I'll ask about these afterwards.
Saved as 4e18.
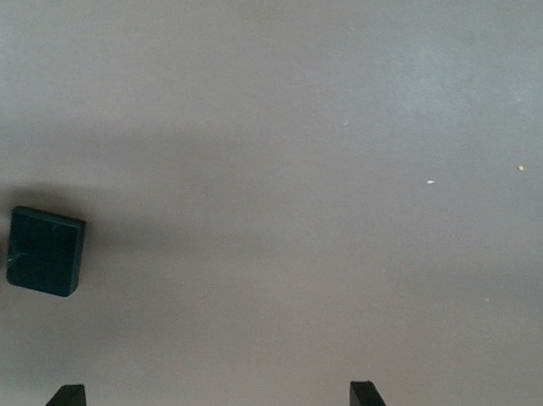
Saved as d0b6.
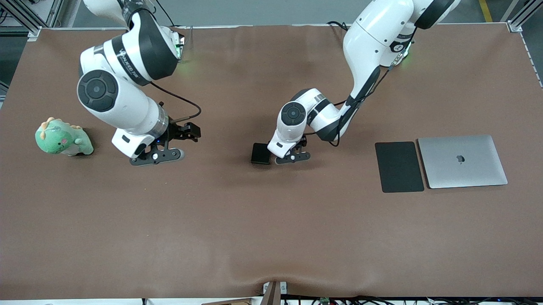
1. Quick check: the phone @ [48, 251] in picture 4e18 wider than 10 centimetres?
Nope.
